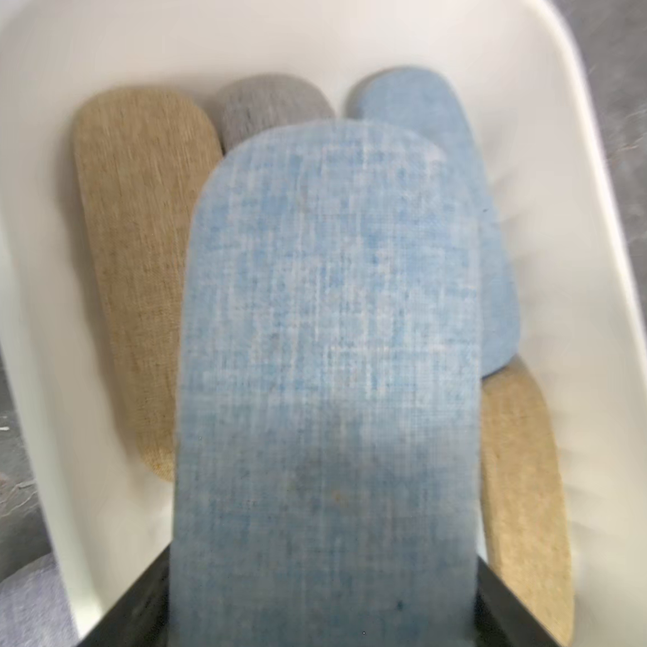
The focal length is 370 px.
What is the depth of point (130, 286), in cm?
14.7
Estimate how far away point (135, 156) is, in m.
0.15
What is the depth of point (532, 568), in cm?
19.6
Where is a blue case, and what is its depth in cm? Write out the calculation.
Pixel: (326, 347)
Endpoints: (178, 391), (480, 399)
Span in the image = sqrt((480 - 178)**2 + (399 - 391)**2) = 302 px
True span ~ 5.6 cm
Depth = focal length * true span / span in the image = 370 * 5.6 / 302 = 6.9 cm
